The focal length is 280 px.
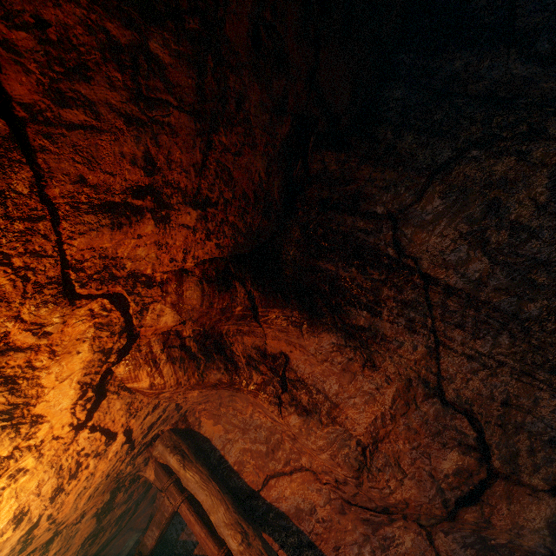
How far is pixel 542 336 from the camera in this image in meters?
2.80

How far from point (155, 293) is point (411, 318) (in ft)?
9.22

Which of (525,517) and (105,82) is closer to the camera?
(105,82)

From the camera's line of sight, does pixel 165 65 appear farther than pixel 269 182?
No

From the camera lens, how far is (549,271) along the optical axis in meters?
2.71

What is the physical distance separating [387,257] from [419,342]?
1.06 metres

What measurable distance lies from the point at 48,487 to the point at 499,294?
192 inches

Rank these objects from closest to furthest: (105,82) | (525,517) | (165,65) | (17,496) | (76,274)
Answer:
(105,82), (165,65), (76,274), (17,496), (525,517)

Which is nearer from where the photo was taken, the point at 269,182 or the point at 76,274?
the point at 76,274

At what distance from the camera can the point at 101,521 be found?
3912 mm

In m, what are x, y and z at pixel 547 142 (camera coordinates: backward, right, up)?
(-2.68, 2.60, 1.31)

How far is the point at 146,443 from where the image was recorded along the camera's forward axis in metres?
3.86

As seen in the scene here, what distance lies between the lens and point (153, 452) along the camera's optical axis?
392 centimetres

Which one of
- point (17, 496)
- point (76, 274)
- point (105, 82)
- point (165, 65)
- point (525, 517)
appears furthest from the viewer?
point (525, 517)

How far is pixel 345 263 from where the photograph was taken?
3.59m

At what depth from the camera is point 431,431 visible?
3.00 metres

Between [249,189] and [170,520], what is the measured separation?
4.72m

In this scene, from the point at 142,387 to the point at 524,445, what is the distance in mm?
4067

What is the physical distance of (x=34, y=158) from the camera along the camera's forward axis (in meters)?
1.41

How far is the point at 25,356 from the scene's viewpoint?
1933 mm

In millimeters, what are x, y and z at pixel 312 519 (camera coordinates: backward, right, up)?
(-3619, 447, -3150)

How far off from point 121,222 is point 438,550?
4.74m

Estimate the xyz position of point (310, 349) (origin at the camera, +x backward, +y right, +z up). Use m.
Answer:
(-3.46, 0.41, -0.89)
